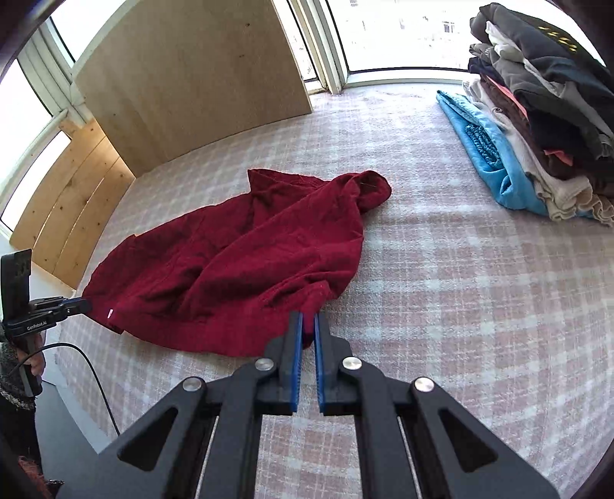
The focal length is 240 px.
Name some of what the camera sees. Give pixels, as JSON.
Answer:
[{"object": "cable", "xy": [97, 380]}]

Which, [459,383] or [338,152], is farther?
[338,152]

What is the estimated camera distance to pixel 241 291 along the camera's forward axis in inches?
7.29

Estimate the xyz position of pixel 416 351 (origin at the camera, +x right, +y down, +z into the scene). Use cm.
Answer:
(8.2, 7.1, 15.5)

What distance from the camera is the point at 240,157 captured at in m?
0.36

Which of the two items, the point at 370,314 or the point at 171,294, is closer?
the point at 370,314

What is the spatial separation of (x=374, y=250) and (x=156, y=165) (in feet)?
1.95

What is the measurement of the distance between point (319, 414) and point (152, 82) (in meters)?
0.60

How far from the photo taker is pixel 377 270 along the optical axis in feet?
0.64

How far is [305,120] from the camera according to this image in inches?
14.30

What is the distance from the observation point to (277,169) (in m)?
0.31

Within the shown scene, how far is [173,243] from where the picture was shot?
0.25m

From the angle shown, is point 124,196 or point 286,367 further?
point 124,196

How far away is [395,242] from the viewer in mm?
203

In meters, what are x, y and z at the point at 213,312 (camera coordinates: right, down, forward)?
(-0.083, 0.049, 0.194)

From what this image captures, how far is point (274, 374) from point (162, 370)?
225 mm

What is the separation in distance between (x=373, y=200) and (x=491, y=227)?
12.2cm

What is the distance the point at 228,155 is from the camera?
379 mm
